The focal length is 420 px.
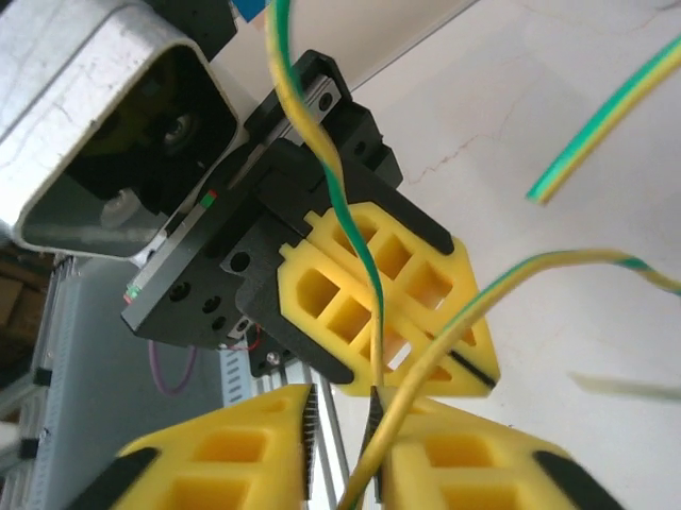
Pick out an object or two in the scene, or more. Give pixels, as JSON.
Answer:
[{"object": "cable", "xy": [351, 227]}]

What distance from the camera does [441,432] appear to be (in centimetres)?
7.1

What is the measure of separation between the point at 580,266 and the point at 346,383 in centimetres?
28.5

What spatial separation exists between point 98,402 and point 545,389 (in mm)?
573

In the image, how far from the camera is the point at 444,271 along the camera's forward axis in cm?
11.4

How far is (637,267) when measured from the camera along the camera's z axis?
0.294m

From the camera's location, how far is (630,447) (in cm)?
26.3

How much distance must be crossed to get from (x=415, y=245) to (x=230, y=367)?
1.358 feet

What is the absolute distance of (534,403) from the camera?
30.1 cm

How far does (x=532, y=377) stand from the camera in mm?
309

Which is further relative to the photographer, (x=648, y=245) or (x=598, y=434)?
(x=648, y=245)

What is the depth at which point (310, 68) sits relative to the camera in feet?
0.433

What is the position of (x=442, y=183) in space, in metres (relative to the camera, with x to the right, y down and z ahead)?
(0.106, -0.073, 0.427)

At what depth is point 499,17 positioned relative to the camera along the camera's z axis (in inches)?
18.95

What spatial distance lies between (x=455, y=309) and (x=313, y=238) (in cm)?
4.3

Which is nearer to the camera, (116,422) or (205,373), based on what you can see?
(205,373)

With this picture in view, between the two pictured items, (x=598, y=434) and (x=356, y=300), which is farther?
(x=598, y=434)

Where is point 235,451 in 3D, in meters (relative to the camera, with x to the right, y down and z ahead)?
(-0.018, 0.035, 0.073)
